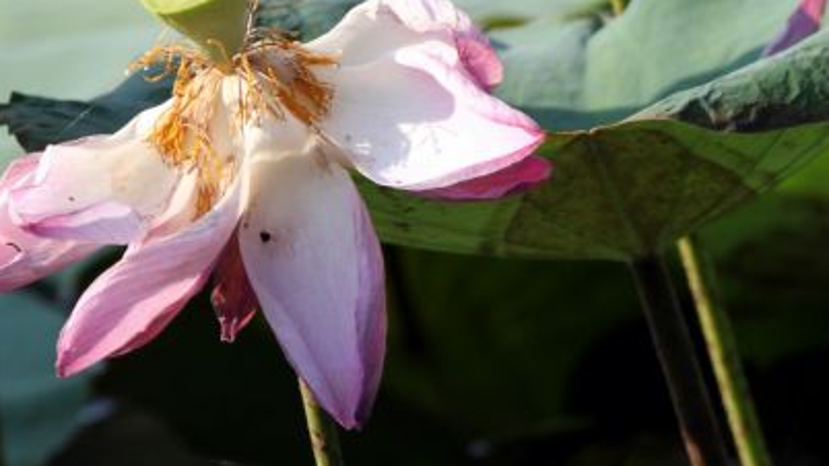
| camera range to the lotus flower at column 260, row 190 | 1097 mm |
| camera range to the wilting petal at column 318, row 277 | 1074 mm |
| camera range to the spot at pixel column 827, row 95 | 1130 mm |
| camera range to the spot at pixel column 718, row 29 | 1316 mm |
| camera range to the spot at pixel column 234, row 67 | 1126 mm |
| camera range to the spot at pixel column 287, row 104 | 1115 mm |
